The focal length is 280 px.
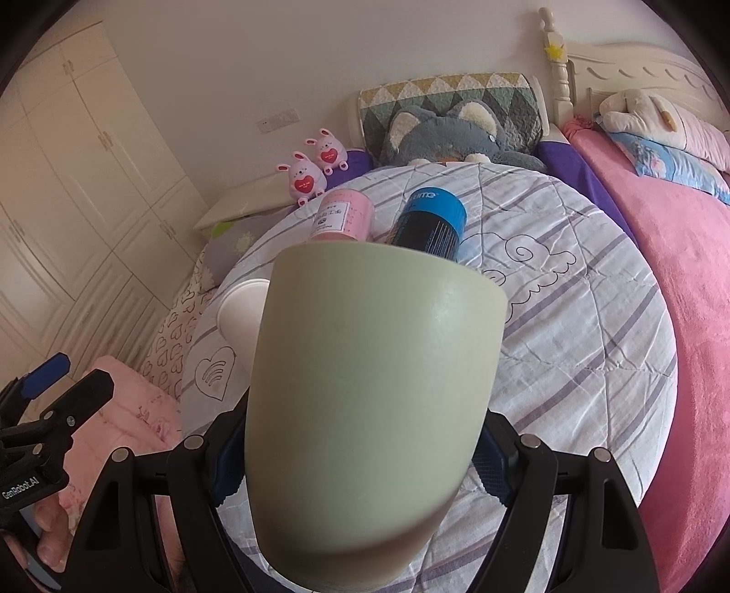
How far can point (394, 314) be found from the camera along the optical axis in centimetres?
6.3

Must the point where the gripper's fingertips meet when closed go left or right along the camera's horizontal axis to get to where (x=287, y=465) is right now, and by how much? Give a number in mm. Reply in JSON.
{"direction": "left", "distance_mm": 20}

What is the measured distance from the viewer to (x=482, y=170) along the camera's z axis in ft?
1.15

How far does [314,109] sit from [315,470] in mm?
1433

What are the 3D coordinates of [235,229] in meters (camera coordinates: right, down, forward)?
(-0.565, -0.376, 1.150)

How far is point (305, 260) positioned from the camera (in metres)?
0.07

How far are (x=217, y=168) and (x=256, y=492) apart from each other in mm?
1964

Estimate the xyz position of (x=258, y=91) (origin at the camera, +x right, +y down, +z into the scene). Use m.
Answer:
(-0.505, -1.106, 1.019)

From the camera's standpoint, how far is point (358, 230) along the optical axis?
261 mm

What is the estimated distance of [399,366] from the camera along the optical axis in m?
0.06

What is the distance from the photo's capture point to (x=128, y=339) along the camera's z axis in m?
1.30

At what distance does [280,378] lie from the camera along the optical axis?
68mm

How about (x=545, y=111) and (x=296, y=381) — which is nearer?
(x=296, y=381)

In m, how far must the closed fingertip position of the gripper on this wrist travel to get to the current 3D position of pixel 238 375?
0.18

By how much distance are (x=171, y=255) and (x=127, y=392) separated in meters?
1.26

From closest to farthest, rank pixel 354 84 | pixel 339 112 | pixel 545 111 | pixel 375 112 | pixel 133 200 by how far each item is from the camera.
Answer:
1. pixel 545 111
2. pixel 375 112
3. pixel 354 84
4. pixel 339 112
5. pixel 133 200

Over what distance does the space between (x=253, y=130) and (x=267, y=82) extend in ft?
1.03

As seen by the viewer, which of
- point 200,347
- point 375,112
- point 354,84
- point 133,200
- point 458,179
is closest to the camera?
point 200,347

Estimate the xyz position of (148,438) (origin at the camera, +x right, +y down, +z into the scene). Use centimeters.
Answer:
(-55.1, 32.8, 52.3)

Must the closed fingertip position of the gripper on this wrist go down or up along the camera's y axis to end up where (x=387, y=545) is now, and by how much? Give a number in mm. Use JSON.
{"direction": "down", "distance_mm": 32}

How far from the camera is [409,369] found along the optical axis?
63mm

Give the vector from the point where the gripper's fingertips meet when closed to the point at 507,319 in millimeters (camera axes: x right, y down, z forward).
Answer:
(118, -31, 76)

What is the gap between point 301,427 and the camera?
2.51 inches

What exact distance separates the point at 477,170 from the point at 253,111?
1.36 m

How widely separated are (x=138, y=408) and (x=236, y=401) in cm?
69.9

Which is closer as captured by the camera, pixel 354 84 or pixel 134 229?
pixel 354 84

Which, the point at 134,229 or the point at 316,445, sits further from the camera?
the point at 134,229
